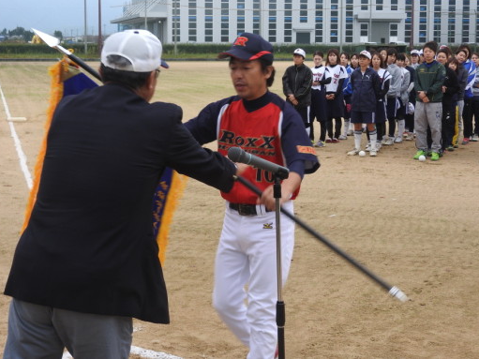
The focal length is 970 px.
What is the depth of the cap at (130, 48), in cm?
308.3
